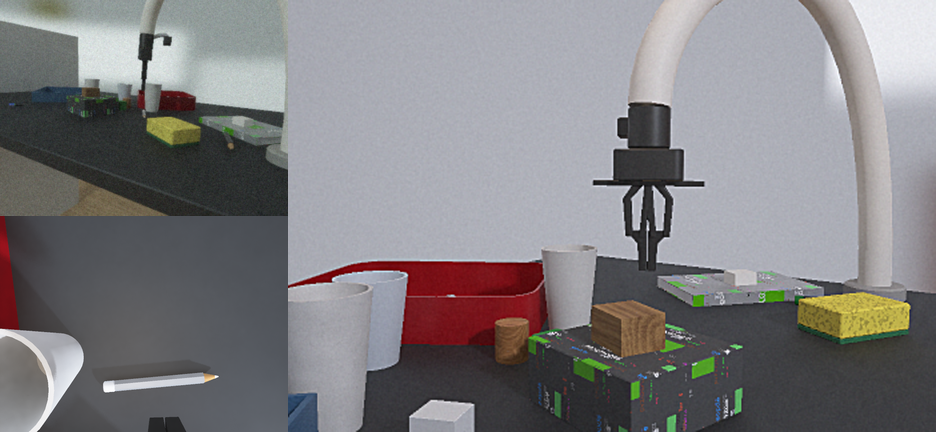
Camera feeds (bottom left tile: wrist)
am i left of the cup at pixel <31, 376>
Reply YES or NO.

NO

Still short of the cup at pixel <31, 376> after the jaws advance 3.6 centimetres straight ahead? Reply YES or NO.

YES

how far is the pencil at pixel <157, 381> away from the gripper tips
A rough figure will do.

My estimate: 7 centimetres.

